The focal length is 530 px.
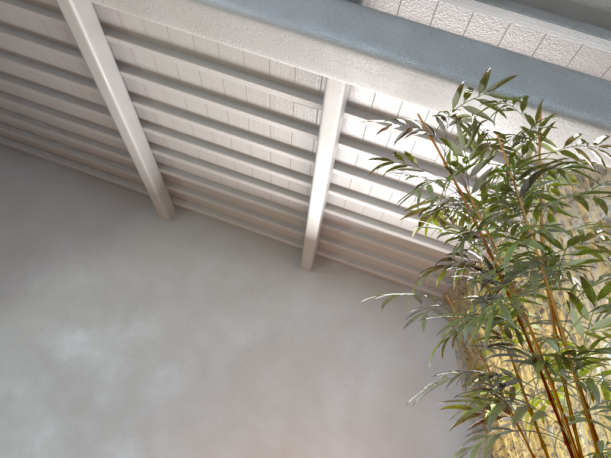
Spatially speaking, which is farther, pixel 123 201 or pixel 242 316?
pixel 123 201

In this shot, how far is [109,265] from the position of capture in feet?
22.4

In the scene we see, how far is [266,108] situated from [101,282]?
3637 mm

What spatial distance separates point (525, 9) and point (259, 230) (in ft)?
15.0

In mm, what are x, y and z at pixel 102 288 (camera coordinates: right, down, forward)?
(-2567, 760, 6704)

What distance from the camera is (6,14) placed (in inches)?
179

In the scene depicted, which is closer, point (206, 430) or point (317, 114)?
point (317, 114)

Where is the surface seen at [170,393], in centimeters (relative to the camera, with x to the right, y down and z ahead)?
(-159, 194, 625)

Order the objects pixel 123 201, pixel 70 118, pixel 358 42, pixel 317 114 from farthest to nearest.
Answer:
1. pixel 123 201
2. pixel 70 118
3. pixel 317 114
4. pixel 358 42

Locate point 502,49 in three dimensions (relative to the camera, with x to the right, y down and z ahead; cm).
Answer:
(101, -93, 273)

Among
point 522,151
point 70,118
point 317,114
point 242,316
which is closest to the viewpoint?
point 522,151

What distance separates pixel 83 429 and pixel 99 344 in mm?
958

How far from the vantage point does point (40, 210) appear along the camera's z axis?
23.2 feet

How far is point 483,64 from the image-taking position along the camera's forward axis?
268cm

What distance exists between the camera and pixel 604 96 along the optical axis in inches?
104

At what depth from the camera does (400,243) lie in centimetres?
585

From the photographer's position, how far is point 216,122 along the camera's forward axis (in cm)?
492

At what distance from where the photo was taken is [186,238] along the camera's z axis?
7.03m

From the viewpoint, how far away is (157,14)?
117 inches

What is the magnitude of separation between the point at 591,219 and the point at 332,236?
699 centimetres

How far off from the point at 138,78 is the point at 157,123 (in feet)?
2.56

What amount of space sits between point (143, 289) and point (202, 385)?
144cm

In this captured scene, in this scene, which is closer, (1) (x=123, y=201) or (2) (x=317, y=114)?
(2) (x=317, y=114)
